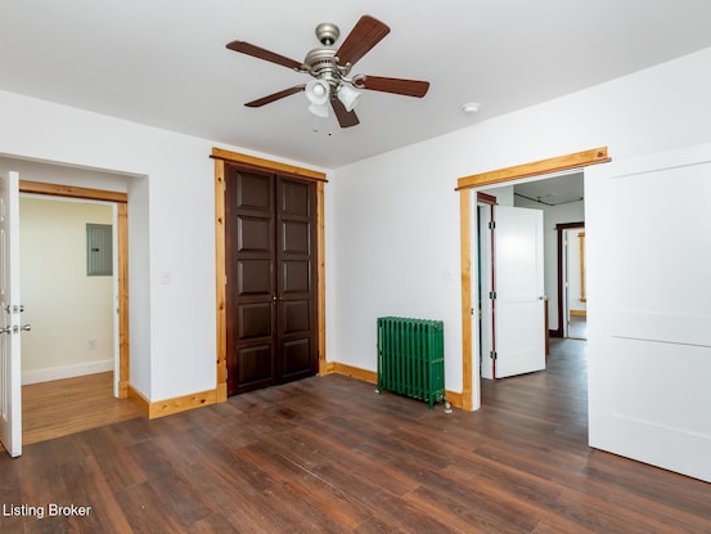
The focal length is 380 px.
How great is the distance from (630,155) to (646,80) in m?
0.49

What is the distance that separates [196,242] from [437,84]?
266 cm

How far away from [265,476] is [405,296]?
7.44ft

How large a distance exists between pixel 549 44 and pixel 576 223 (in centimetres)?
582

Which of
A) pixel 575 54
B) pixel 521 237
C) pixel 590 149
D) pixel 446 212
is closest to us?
pixel 575 54

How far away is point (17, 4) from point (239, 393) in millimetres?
3443

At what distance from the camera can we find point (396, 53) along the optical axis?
2306 mm

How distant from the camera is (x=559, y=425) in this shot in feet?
10.3

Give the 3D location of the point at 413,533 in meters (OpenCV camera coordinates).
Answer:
(0.29, 1.35, 1.90)

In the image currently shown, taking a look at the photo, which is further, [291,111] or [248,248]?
[248,248]

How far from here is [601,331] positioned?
271 cm

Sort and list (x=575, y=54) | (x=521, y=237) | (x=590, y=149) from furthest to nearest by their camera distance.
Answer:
(x=521, y=237)
(x=590, y=149)
(x=575, y=54)

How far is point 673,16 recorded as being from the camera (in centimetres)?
197

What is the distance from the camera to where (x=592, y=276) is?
2.77 m

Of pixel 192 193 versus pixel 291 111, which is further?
pixel 192 193

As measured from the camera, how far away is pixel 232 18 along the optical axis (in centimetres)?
200

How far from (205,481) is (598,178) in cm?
340

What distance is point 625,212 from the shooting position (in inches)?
101

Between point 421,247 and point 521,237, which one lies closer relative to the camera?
point 421,247

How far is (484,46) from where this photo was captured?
2.25 meters

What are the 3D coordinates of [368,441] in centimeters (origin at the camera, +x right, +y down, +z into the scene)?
(10, 136, 293)

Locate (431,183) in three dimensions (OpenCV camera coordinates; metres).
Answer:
(0.78, -0.86, 3.84)

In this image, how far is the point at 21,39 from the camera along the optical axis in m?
2.20
